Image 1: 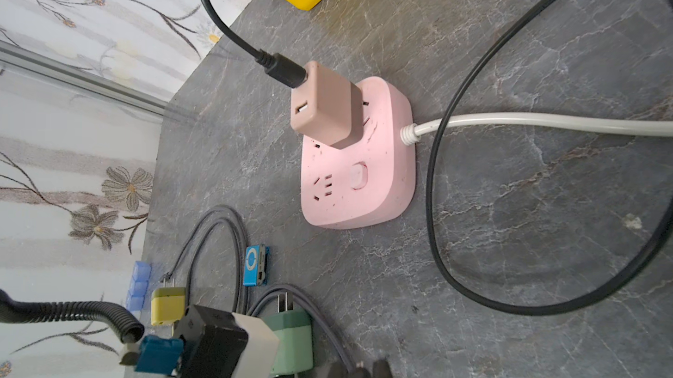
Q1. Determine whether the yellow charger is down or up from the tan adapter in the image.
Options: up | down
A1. down

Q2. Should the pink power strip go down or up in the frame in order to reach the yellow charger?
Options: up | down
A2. down

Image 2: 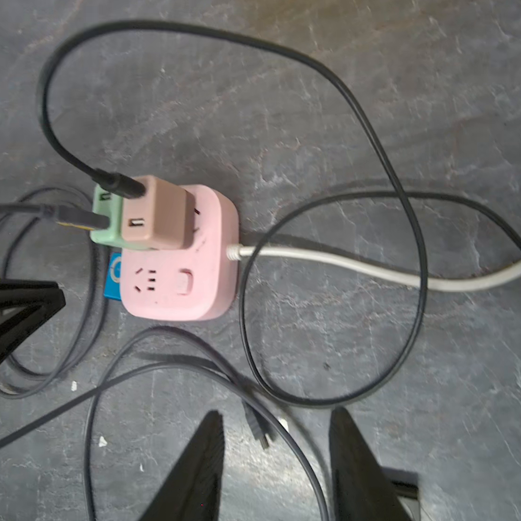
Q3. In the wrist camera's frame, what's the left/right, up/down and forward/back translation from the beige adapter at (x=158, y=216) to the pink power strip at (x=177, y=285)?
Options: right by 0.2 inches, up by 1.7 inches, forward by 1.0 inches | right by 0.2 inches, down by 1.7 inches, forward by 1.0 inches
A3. right by 0.2 inches, down by 1.7 inches, forward by 1.0 inches

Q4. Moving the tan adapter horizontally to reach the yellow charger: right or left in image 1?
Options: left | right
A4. left

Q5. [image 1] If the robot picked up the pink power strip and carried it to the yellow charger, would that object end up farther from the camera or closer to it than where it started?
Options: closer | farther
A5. farther

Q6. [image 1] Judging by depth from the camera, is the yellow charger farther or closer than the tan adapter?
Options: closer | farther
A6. farther

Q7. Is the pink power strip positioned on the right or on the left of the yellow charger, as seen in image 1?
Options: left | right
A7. right

